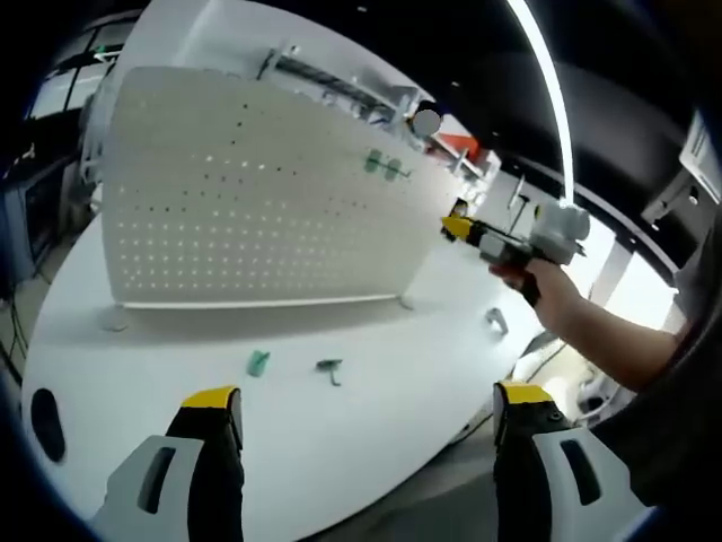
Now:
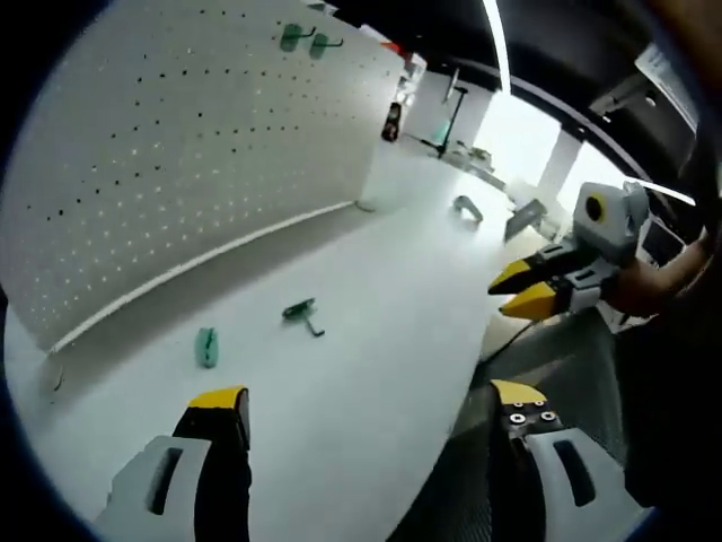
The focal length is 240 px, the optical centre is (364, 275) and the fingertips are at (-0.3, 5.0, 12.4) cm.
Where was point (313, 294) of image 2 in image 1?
[343, 357]
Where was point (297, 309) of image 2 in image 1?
[328, 363]
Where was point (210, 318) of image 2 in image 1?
[264, 346]
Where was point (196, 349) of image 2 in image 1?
[248, 361]
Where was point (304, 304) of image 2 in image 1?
[334, 361]
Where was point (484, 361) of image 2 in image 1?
[452, 444]
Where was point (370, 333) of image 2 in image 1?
[375, 397]
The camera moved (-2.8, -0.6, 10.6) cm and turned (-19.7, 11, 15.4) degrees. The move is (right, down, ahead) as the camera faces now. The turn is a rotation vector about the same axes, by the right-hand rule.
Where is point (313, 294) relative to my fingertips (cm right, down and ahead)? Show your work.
In image 1: (343, 357)
Lens distortion: too large to triangulate
Estimated depth ≈ 31.0 cm
Right of the camera = (x - centre x) · depth / focal length = (313 - 364) · 31.0 / 240 = -6.6 cm
Down from the camera = (y - centre y) · depth / focal length = (294 - 275) · 31.0 / 240 = 2.5 cm
Offset = (right, down, depth) - fingertips = (-6.6, 2.5, 31.0) - (-0.3, 5.0, 12.4) = (-6.3, -2.5, 18.6) cm
If I closed now, would that point be between the fingertips? no
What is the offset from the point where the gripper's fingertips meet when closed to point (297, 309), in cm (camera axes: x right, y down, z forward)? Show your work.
In image 1: (328, 363)
Lens distortion: too large to triangulate
Estimated depth ≈ 27.1 cm
Right of the camera ≈ -7.9 cm
Down from the camera ≈ 4.0 cm
Offset = (right, down, depth) - fingertips = (-7.9, 4.0, 27.1) - (-0.3, 5.0, 12.4) = (-7.6, -1.0, 14.7) cm
If I closed now, would that point be between the fingertips? no
